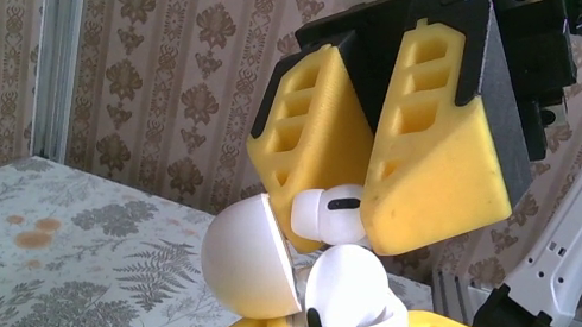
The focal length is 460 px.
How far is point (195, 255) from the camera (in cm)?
64.6
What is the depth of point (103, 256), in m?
0.584
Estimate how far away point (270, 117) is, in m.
0.143
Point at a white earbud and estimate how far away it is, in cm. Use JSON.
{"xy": [346, 289], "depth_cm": 7.7}
